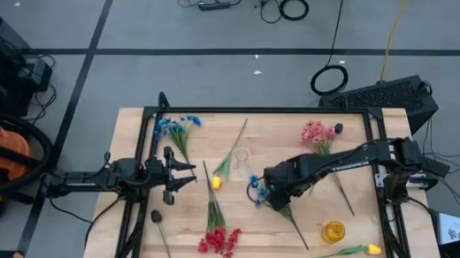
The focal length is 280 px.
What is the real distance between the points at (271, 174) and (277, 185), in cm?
4.0
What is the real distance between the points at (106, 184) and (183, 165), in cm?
23.2
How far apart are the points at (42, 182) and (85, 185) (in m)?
0.165
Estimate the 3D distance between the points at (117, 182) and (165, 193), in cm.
14.6
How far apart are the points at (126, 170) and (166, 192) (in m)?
0.129
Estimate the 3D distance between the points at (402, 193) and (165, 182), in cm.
73.7
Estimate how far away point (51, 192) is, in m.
0.891
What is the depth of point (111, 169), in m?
0.788
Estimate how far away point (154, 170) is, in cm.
80.3
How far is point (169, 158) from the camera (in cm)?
90.3
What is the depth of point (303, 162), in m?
0.731
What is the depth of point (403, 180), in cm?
80.9
